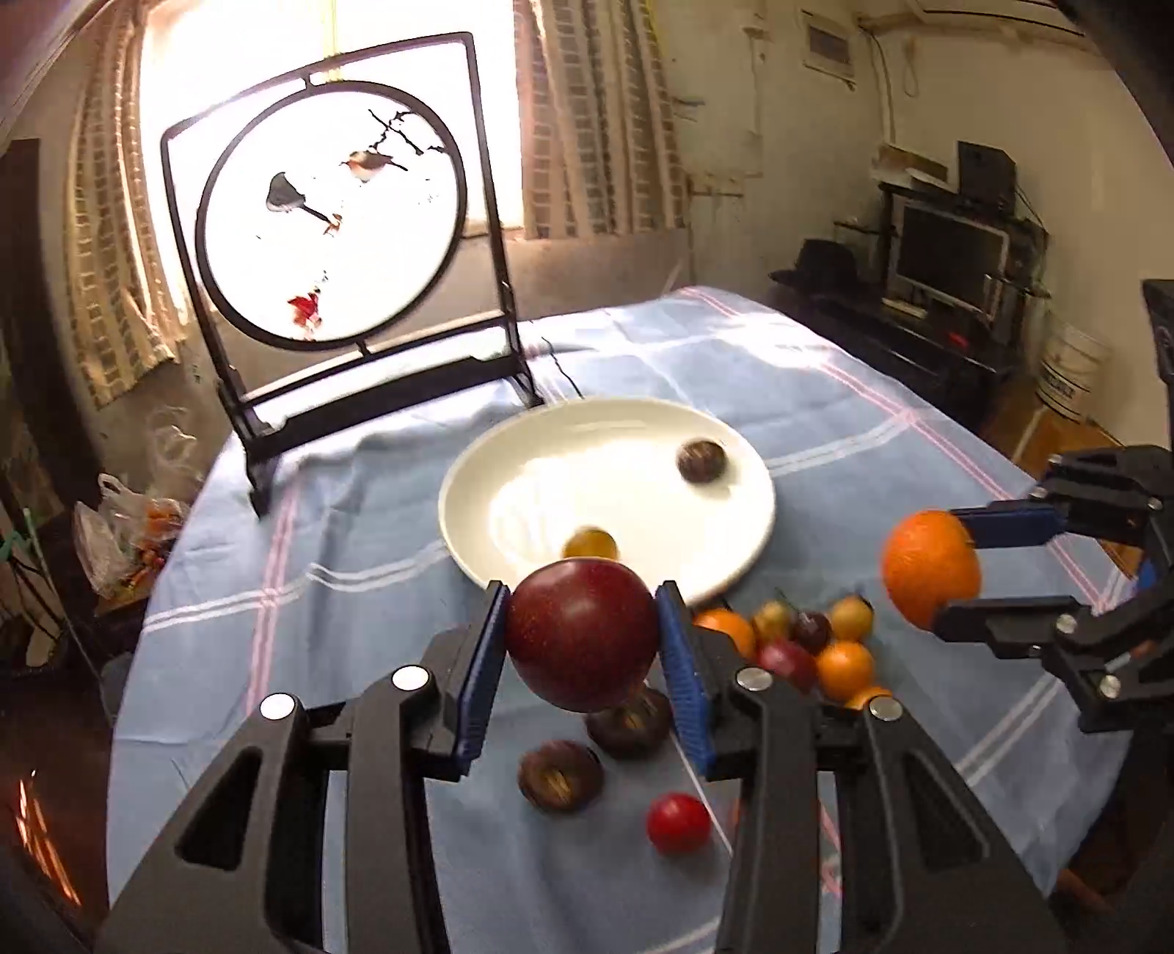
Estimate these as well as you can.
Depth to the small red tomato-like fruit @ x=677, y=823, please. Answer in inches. around 6.1 inches
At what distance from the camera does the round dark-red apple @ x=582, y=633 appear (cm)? around 10.0 centimeters
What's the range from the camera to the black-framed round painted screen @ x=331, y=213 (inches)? around 13.7 inches
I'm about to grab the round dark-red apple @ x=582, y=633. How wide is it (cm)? around 4.0 centimeters
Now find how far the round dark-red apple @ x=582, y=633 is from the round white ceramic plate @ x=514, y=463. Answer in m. around 0.314 meters
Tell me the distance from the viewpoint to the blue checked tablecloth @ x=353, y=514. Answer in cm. around 38.6 centimeters
